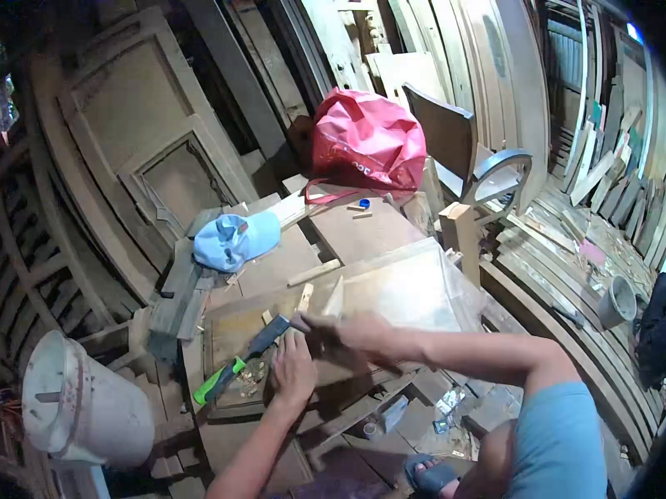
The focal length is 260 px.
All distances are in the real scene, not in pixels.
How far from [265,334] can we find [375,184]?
1.818 feet

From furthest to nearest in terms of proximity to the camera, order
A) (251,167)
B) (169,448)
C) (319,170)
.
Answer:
1. (251,167)
2. (319,170)
3. (169,448)

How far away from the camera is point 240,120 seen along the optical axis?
0.946m

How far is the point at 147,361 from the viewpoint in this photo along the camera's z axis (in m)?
0.561

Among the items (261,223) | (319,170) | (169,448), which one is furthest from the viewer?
(319,170)

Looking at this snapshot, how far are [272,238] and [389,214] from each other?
340 millimetres

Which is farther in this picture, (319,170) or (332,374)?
(319,170)

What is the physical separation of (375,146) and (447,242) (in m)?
0.403

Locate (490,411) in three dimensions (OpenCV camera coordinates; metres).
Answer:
(0.664, 0.650, 0.744)

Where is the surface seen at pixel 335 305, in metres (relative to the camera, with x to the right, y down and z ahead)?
(0.006, 0.108, 0.490)

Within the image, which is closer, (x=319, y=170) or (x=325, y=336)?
(x=325, y=336)

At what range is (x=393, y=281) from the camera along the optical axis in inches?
20.45

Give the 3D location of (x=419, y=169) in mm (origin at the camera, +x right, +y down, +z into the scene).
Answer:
(268, -243, 730)

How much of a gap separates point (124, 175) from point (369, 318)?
0.892 meters

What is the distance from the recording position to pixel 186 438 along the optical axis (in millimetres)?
394

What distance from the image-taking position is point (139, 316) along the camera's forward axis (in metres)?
0.745

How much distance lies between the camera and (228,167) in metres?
0.812

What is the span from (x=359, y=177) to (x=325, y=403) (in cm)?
64.8

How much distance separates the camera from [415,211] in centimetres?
82.3

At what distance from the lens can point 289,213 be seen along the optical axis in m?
0.737

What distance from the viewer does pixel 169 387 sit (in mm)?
543

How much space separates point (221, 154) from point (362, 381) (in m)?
0.807
